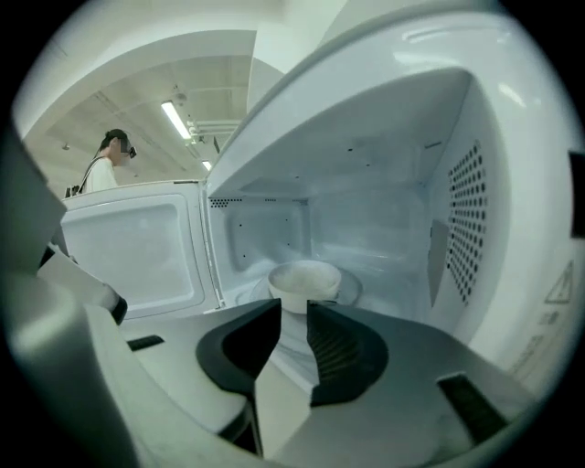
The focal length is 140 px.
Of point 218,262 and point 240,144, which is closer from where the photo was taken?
point 240,144

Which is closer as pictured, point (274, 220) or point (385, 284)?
point (385, 284)

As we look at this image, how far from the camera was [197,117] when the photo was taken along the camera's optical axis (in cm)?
180.8

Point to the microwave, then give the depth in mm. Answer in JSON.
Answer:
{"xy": [392, 184], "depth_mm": 208}

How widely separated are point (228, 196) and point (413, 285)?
343mm

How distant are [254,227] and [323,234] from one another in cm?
18.5

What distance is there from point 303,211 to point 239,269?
0.709 ft

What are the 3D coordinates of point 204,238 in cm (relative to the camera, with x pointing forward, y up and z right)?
(20.8, -1.2, -15.1)

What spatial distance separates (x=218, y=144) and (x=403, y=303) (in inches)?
154.05

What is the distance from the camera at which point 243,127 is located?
3.30 inches

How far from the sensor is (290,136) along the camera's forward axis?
61mm

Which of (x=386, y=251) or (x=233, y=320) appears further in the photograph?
(x=386, y=251)

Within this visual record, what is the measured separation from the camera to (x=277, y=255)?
331 millimetres

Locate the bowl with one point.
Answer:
[304, 279]

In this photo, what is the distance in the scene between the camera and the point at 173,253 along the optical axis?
7.24 inches

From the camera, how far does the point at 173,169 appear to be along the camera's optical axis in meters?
3.097

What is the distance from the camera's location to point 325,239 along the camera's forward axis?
1.208ft

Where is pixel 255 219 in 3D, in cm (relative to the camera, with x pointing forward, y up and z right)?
(28.2, 2.4, -8.1)

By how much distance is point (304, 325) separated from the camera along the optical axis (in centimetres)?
14.5
